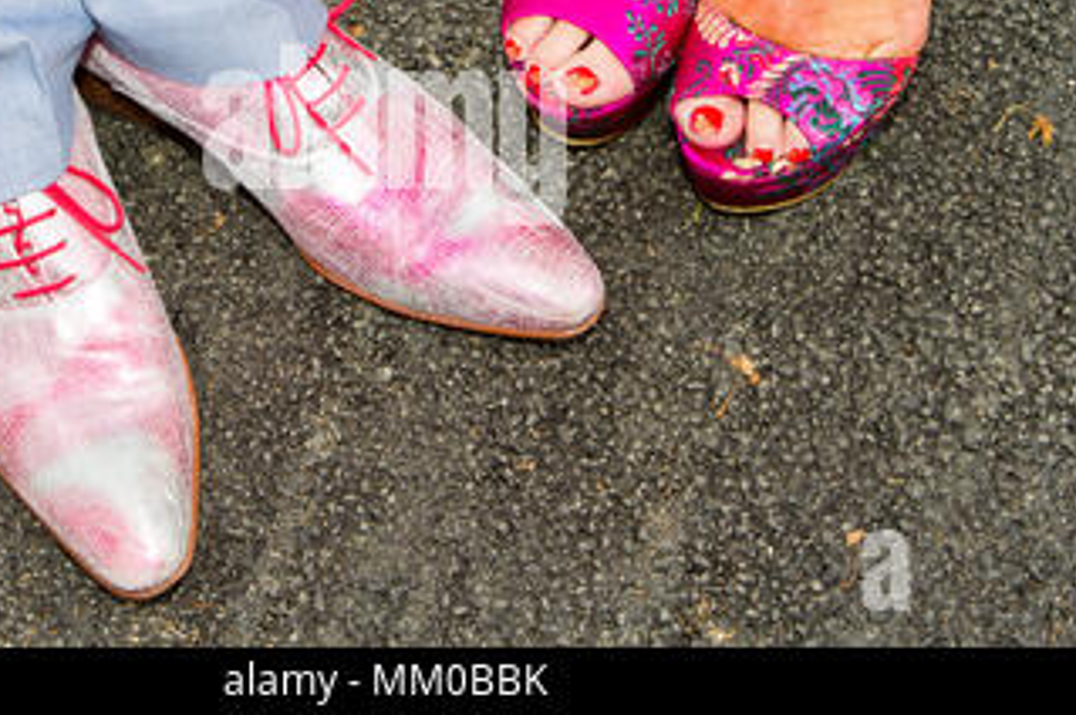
Question: What is the distance between the camera and the shoe sole @ x=139, y=112?
A: 53.4 centimeters
B: 98.2 centimeters
Answer: B

Question: Please work out how wide the pink patterned brogue shoe @ x=382, y=187 is.
A: 8.9 centimeters
B: 12.7 centimeters
Answer: A

